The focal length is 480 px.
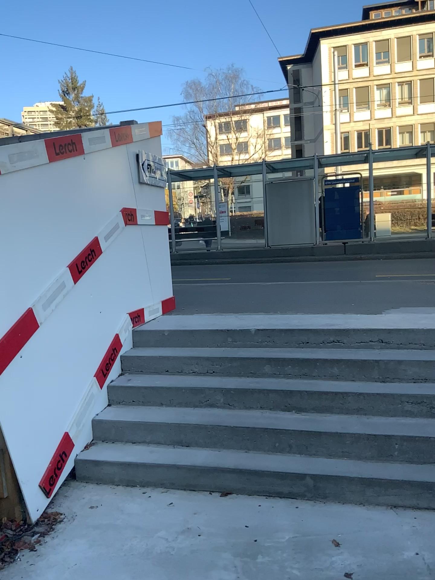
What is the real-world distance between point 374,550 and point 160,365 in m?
2.10

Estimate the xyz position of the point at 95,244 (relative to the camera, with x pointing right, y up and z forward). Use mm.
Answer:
(-971, 312, 3857)

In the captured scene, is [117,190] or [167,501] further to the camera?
[117,190]

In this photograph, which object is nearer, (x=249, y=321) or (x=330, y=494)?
(x=330, y=494)

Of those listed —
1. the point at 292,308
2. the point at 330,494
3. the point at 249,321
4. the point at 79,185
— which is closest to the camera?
the point at 330,494

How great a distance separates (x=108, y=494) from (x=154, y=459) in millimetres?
348

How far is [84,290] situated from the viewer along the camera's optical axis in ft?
12.0

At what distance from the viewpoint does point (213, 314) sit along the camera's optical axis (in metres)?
4.60

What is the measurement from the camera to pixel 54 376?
320 centimetres

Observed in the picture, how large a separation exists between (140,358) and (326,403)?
1.56 metres

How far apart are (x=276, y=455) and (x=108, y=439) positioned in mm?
1207

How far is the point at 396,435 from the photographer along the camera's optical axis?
309 centimetres

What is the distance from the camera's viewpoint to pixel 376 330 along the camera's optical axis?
3.89 metres

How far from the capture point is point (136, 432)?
3479 millimetres

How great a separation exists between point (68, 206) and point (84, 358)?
112cm

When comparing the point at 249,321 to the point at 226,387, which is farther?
the point at 249,321

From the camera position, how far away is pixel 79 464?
131 inches

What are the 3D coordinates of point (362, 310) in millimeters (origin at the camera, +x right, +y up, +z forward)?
(1300, -238, 4293)

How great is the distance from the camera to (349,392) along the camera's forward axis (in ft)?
11.2

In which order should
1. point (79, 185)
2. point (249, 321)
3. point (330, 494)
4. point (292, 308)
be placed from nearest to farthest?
point (330, 494)
point (79, 185)
point (249, 321)
point (292, 308)

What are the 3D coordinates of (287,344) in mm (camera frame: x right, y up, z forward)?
(588, -502, 3980)

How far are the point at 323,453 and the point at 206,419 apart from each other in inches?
33.2

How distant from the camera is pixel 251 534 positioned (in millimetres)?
2605
